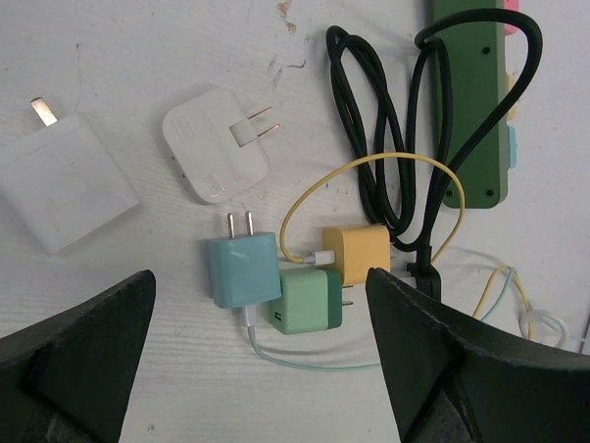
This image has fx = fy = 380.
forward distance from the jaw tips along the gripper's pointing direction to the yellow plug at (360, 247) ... 8.1 centimetres
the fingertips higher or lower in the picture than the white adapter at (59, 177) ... lower
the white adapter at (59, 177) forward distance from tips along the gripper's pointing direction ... 5.9 centimetres
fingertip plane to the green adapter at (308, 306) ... 4.2 centimetres
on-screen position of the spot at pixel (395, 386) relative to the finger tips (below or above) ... below
